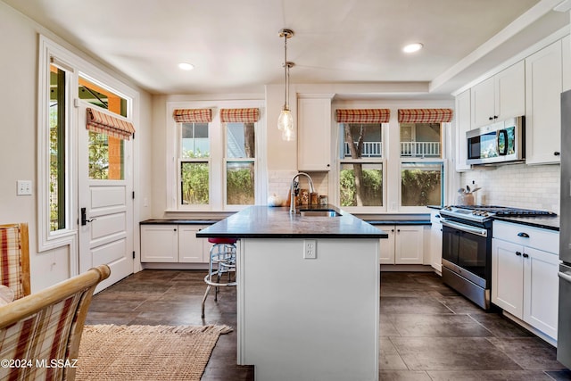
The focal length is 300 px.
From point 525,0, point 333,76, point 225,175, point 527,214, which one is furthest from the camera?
point 225,175

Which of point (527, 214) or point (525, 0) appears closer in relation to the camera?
point (525, 0)

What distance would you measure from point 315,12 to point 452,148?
10.1ft

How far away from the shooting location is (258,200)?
4.48 metres

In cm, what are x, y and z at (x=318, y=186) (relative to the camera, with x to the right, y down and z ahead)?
(48, -5, 439)

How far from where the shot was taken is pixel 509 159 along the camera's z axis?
114 inches

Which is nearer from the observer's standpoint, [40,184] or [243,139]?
[40,184]

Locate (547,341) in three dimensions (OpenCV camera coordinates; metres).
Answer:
(1.97, 1.14, 2.23)

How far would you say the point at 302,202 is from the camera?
13.4 feet

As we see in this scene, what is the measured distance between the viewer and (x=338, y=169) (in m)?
4.43

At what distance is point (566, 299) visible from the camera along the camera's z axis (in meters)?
1.85

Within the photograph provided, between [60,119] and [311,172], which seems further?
[311,172]

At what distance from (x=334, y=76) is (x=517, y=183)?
7.95ft

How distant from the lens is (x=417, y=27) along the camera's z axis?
2568 mm

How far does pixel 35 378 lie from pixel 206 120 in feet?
13.3

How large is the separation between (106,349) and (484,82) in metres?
4.51

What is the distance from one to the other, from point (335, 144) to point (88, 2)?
3213mm

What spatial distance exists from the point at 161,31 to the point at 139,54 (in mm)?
644

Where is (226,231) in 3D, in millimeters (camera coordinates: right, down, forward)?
(-358, 248, 1788)

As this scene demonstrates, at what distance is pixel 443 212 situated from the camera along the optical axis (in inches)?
139

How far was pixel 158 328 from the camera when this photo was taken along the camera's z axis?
8.01 ft

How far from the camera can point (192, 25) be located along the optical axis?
253 cm

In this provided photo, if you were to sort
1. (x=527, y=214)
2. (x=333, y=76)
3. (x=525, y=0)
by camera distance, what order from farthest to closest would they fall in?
(x=333, y=76) > (x=527, y=214) > (x=525, y=0)
